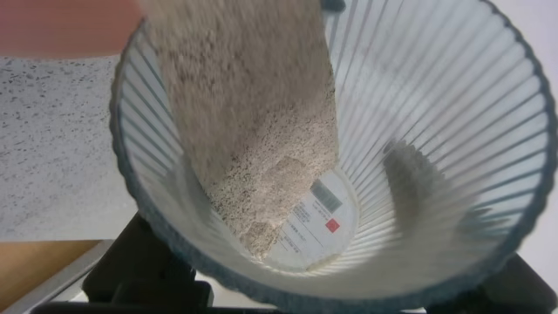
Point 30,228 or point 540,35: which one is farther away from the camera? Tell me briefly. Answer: The more distant is point 30,228.
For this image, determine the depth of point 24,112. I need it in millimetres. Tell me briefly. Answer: It's roughly 190 mm from the lens.
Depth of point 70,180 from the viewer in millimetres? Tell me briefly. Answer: That's 310 mm.
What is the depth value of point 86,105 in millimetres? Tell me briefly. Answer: Around 227 mm.
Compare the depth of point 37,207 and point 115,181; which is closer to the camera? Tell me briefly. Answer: Point 37,207, I think.
